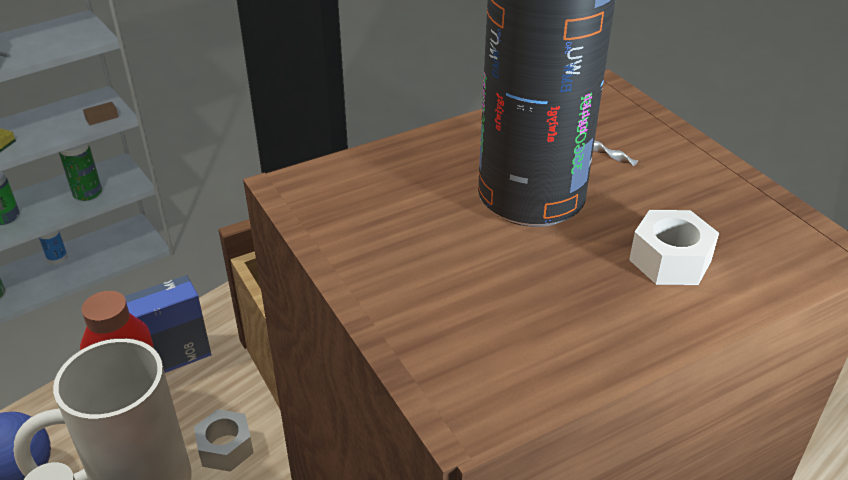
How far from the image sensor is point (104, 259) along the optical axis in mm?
2243

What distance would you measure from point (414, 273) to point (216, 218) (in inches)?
82.09

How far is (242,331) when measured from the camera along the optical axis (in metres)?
0.711

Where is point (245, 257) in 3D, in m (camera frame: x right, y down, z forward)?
(-0.135, 0.013, 0.664)

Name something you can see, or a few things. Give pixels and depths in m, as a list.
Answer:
- mug (119, 434): 0.556 m

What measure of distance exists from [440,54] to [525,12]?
9.300 ft

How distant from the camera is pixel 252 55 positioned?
6.892 ft

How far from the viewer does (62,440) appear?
2.197 feet

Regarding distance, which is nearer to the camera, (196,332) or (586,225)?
(586,225)

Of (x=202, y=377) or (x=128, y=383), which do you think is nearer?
(x=128, y=383)

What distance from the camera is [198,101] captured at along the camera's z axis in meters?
2.874

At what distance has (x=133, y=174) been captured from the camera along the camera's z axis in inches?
86.28

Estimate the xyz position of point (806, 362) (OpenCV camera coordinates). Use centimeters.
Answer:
(17.9, 5.7, 41.0)

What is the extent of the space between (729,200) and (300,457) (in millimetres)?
302

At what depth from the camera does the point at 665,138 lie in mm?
477

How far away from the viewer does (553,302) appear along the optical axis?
37.8 centimetres

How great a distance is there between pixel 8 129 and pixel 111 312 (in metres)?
1.583

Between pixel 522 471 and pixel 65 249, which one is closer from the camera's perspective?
pixel 522 471
